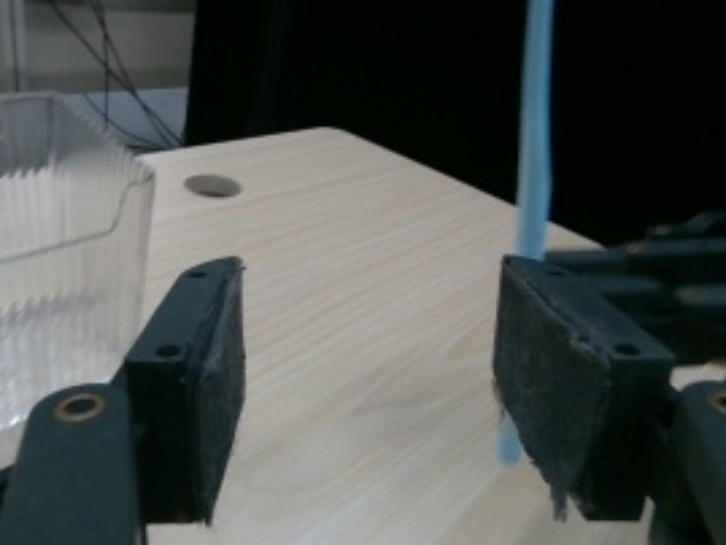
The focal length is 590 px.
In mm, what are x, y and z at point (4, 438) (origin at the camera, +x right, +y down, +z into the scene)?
(-152, 71, 240)

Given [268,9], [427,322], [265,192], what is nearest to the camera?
[427,322]

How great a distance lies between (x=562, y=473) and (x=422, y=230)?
17.14 inches

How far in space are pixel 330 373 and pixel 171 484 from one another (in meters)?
0.250

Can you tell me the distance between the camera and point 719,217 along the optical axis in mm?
219

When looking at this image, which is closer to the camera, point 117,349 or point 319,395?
point 117,349

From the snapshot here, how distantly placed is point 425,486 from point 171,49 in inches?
73.82

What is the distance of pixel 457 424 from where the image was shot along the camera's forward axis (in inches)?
12.22

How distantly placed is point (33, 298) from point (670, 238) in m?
0.241

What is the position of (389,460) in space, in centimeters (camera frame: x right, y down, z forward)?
(1.2, 8.8, 28.0)

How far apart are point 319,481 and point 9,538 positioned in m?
0.223

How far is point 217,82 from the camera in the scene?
4.996 ft

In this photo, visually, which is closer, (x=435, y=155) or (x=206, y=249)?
(x=206, y=249)

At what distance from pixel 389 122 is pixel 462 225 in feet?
2.777

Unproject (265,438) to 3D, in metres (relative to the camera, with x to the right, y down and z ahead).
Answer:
(-0.046, 0.077, 0.273)

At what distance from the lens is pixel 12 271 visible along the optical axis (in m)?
0.209

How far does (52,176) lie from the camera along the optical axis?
0.950 ft

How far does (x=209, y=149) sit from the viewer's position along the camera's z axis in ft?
1.887

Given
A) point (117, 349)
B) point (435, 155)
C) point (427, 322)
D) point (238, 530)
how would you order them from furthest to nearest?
point (435, 155) → point (427, 322) → point (117, 349) → point (238, 530)

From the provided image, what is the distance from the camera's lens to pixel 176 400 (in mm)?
70

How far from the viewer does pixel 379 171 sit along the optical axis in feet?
2.020

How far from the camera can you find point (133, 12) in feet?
5.508

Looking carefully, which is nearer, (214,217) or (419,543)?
(419,543)
